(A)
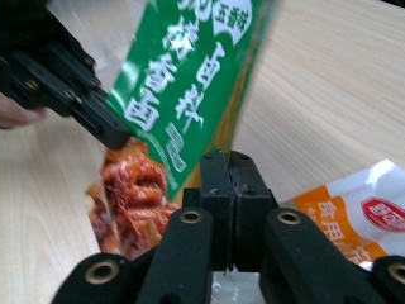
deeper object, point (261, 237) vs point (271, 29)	point (271, 29)
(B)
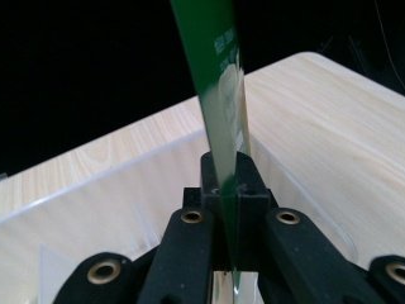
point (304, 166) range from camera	28.8 centimeters
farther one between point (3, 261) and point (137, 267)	point (3, 261)
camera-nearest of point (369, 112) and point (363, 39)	point (369, 112)
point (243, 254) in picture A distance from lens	7.7 centimeters
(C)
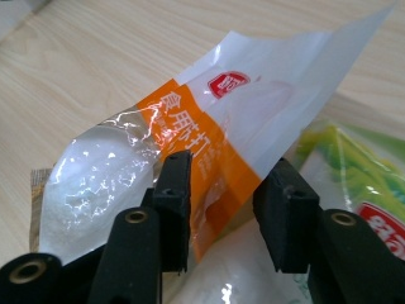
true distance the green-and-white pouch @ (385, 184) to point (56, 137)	22.6 centimeters
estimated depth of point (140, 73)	23.4 centimeters
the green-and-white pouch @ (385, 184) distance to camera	11.9 centimeters
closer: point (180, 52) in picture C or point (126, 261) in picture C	point (126, 261) in picture C
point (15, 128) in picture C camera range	23.6 centimeters
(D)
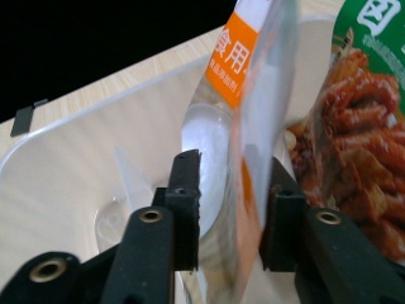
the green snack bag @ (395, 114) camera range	12.2 centimeters
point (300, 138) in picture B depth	31.6 centimeters
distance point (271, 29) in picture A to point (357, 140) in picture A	22.1 centimeters
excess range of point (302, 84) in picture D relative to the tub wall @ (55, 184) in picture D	3.6 centimeters
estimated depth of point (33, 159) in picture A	28.5 centimeters
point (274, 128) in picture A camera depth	27.7 centimeters
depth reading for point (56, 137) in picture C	22.3 centimeters
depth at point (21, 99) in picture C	25.0 centimeters
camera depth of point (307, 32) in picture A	38.2 centimeters
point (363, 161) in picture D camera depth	13.6 centimeters
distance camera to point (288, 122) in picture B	33.7 centimeters
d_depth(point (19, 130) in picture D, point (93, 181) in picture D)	10.2 centimeters
